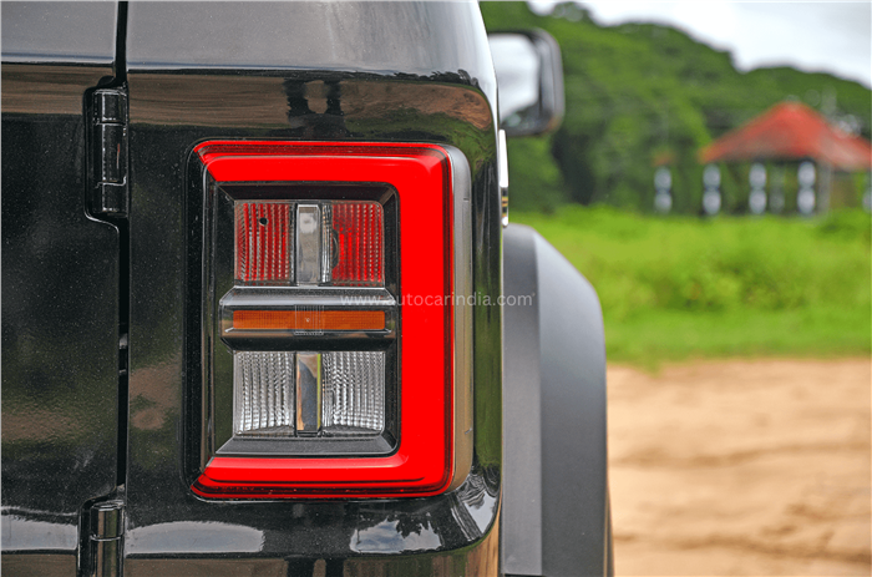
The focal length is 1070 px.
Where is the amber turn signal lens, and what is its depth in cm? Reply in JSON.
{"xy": [309, 319], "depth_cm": 82.3}
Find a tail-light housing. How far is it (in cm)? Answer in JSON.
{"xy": [333, 320], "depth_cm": 82.4}
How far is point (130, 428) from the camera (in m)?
0.831
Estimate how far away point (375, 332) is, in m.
0.828
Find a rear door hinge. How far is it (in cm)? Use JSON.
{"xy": [109, 152], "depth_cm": 81.5}
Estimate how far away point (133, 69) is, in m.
0.808
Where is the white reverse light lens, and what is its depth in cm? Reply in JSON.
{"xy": [354, 393], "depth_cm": 84.1}
